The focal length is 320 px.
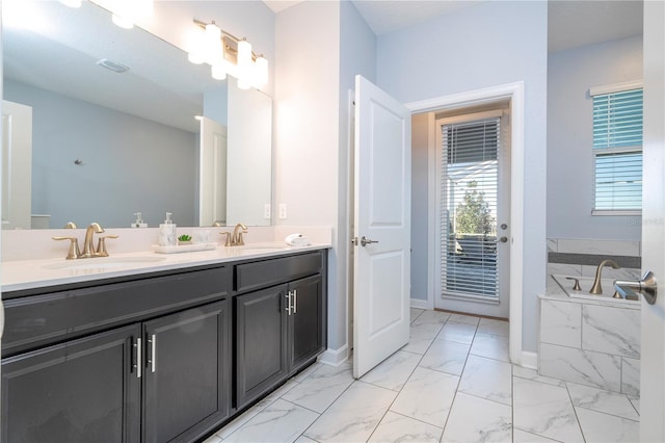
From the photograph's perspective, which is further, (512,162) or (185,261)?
(512,162)

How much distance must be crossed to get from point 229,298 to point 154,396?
0.47 metres

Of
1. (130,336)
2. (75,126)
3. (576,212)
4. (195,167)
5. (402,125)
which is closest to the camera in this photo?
(130,336)

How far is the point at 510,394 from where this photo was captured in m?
1.88

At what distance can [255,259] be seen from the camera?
1.66 m

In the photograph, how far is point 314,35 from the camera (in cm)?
235

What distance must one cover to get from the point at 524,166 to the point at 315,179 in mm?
1483

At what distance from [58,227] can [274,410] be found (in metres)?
1.38

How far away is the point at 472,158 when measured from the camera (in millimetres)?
3359

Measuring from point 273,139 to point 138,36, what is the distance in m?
1.07

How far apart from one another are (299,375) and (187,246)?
1110 millimetres

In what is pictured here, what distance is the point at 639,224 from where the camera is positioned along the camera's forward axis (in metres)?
2.82

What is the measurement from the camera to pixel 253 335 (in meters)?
1.64

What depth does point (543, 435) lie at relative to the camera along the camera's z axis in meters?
1.53

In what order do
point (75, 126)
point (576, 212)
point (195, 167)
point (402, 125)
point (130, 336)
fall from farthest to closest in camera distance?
point (576, 212), point (402, 125), point (195, 167), point (75, 126), point (130, 336)

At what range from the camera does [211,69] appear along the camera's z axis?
2.07m

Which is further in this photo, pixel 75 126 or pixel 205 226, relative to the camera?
pixel 205 226

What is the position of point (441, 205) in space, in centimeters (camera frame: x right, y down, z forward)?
(121, -18, 351)

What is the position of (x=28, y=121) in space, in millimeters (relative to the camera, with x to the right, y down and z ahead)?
(-1297, -428, 1346)

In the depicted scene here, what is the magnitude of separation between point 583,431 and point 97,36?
10.2 ft

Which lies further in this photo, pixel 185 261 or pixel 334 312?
pixel 334 312

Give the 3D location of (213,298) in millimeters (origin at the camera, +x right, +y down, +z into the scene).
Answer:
(-543, 354, 1440)

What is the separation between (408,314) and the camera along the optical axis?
262cm
